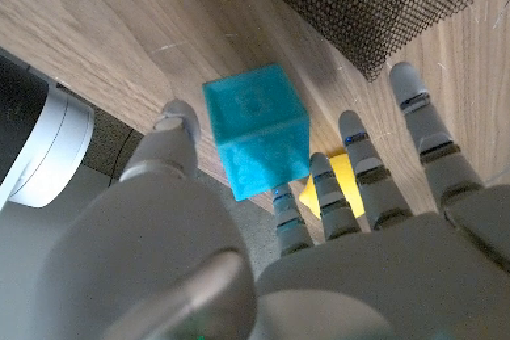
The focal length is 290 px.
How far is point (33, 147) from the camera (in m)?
0.373
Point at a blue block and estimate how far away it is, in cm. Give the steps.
Position in the image: (255, 106)
Endpoints: (217, 143), (307, 116)
Size in the image = sqrt((307 - 217)**2 + (143 - 116)**2) = 94 px
True size ~ 5.4 cm
Depth = focal length * true size / size in the image = 290 * 5.4 / 94 = 16.7 cm
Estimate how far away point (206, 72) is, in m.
0.187
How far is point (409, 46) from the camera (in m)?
0.232
